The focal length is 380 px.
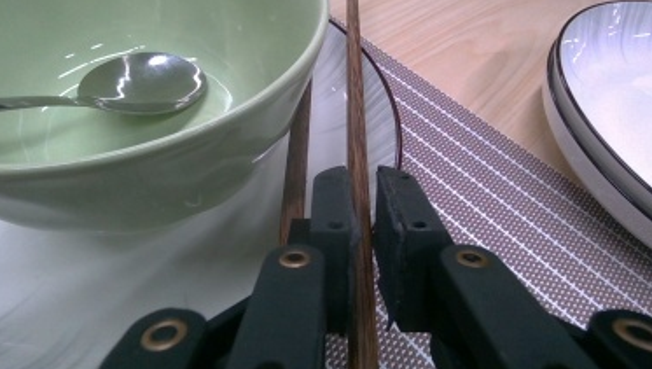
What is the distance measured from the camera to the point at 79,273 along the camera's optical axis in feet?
0.404

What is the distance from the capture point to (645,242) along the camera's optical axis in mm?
145

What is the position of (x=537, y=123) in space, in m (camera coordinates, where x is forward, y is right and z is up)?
(0.200, 0.113, 0.033)

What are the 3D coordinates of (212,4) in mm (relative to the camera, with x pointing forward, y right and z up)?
(150, -46, 73)

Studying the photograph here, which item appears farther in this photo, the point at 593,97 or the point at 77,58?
the point at 593,97

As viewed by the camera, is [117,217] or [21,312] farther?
[21,312]

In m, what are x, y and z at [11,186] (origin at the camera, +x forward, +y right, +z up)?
(0.067, -0.056, 0.000)

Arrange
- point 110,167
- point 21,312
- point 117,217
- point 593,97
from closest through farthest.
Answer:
point 110,167 < point 117,217 < point 21,312 < point 593,97

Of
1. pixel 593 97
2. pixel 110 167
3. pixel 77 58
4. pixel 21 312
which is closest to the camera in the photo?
pixel 110 167

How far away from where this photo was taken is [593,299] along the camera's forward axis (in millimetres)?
147

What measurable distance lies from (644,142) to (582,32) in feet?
0.212

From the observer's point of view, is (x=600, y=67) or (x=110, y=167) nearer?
(x=110, y=167)

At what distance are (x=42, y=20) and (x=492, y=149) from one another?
0.193 meters

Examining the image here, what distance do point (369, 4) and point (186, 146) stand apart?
211 mm

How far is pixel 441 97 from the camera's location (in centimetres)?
20.2

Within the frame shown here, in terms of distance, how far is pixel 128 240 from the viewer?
13.2 centimetres

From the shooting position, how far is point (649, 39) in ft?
0.703

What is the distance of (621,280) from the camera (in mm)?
153

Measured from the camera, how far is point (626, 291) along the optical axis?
0.150m

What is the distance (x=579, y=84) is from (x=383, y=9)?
0.123 m

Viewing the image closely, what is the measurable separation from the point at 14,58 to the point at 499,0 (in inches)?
11.30

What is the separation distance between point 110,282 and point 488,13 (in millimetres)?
273

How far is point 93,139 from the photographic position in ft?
0.466
